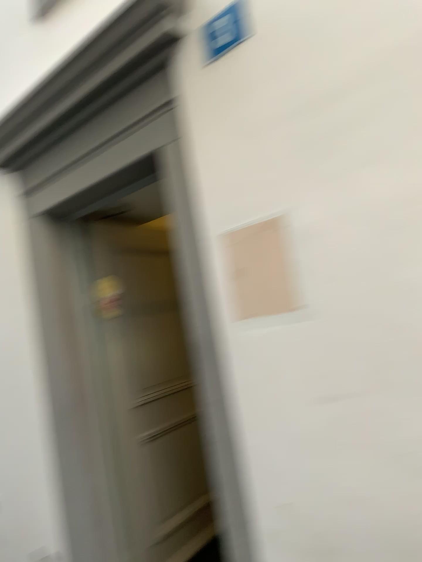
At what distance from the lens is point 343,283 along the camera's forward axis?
4.76 ft

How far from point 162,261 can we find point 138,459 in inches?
56.5

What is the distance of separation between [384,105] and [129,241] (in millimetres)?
2257

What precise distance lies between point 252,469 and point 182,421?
183 cm

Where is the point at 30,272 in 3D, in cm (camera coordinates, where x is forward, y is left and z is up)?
(270, 103, 2)

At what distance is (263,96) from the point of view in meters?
1.61

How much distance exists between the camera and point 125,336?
3105 millimetres

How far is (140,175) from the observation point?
7.34 feet

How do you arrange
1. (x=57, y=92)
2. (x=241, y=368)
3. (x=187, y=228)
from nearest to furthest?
(x=241, y=368) < (x=187, y=228) < (x=57, y=92)

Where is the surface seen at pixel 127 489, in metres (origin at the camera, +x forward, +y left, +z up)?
(2.85, 0.50, -1.31)

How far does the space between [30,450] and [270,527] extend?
1.64 meters

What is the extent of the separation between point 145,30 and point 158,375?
2208 millimetres

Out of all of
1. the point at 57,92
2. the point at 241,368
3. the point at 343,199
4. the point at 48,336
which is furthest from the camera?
the point at 48,336

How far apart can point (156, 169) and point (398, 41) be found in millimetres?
1111

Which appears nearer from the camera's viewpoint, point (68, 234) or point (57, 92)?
point (57, 92)

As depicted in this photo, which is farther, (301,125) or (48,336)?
(48,336)

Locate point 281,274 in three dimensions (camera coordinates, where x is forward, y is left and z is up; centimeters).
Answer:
(160, -24, 0)

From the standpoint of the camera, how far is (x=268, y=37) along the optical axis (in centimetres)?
159

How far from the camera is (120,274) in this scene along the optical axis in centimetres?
319

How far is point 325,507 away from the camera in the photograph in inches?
59.6

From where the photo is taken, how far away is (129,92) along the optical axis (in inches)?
82.0

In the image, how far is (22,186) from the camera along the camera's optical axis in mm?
2740

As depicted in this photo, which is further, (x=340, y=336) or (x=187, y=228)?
(x=187, y=228)
